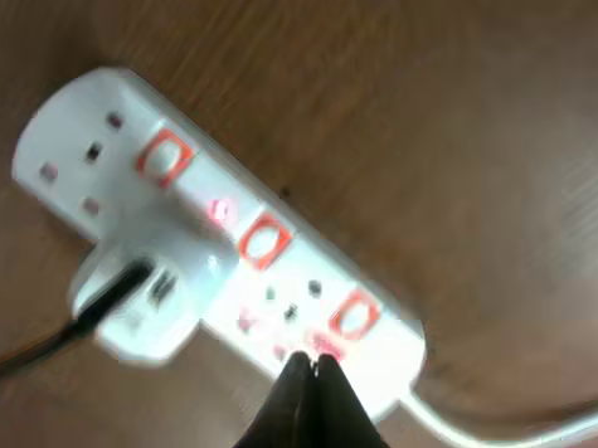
<question>Estimate the distance between the camera and the red switch at pixel (351, 316).</question>
<answer>7.4 inches</answer>
<question>Range to the socket at pixel (107, 112)?</question>
<answer>6.7 inches</answer>
<question>For this image, determine the depth of point (316, 81).</question>
<answer>6.9 inches</answer>
<question>Give an estimate of the distance between the white adapter at pixel (145, 300) and the red switch at pixel (351, 316).</question>
<answer>3.5 inches</answer>
<question>Point (482, 219) and the white adapter at pixel (145, 300): which is further from the camera?</question>
<answer>point (482, 219)</answer>
<question>Quick one: how much further out is point (412, 287) than point (523, 162)?</question>
<answer>1.2 inches</answer>
<question>Please tell me the depth of point (130, 410) as seen from the camera.</question>
<answer>10.5 inches</answer>
